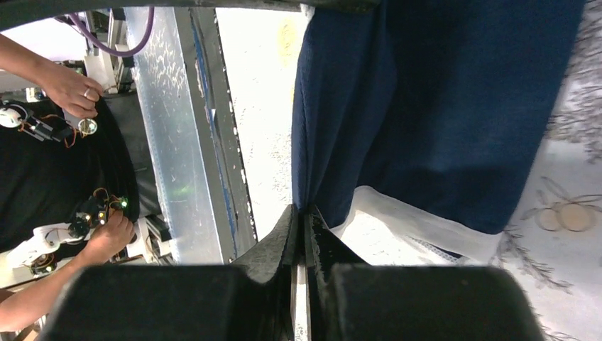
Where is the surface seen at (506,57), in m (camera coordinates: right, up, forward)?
(0.074, 0.043, 0.111)

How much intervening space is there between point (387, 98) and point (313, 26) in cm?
5.6

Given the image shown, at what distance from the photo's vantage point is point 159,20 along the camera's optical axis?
47.1 centimetres

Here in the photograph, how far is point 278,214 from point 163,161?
46.7 cm

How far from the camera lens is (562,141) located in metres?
0.105

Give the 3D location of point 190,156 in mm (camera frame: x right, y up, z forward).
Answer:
(-175, 27, 474)

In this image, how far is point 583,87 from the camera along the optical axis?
0.097 meters

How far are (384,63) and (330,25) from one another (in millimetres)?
39

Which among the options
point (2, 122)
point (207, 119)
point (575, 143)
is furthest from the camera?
point (2, 122)

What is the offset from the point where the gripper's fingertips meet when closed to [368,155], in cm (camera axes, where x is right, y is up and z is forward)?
(3.5, 2.8, 1.4)

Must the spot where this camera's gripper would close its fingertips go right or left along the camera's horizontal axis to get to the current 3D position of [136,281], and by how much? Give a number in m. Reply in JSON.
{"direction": "left", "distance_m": 0.017}

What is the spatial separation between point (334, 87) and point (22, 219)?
3.399ft

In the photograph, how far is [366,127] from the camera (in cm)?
14.4

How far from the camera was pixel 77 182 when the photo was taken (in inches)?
34.26

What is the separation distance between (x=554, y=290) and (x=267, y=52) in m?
0.228

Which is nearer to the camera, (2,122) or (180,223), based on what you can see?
(180,223)

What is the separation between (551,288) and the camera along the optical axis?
116 millimetres

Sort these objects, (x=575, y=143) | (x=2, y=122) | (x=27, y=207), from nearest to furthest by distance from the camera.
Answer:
1. (x=575, y=143)
2. (x=2, y=122)
3. (x=27, y=207)

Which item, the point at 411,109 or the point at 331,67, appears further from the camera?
the point at 411,109

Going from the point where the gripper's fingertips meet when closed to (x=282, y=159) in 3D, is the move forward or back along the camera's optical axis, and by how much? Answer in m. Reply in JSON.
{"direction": "forward", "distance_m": 0.110}

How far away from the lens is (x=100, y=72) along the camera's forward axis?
2.888 ft

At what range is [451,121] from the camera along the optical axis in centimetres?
13.4

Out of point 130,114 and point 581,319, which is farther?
point 130,114

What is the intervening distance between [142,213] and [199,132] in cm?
67.2

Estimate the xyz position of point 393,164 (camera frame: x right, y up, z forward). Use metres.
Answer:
(0.047, 0.005, 0.160)

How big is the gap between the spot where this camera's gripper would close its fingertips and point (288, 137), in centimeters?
10.6

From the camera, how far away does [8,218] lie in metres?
0.791
